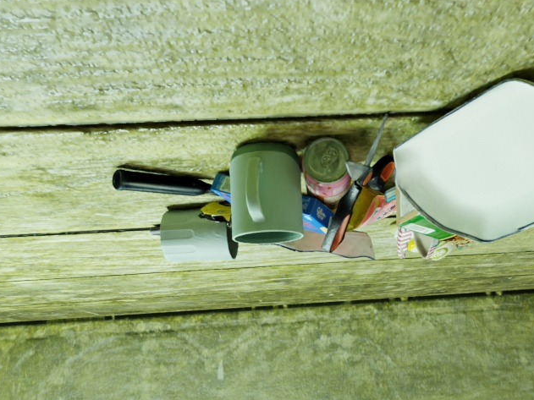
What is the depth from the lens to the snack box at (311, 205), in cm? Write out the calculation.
Edges: (213, 179), (330, 220)
Physical span parallel to the image plane ≈ 15.9 cm
Apparent span = √((330 − 213)² + (220 − 179)²) = 124 px
Focal length ≈ 780 px
Distance from the camera = focal length × physical span / apparent span = 780 × 15.9 / 124 = 100.0 cm
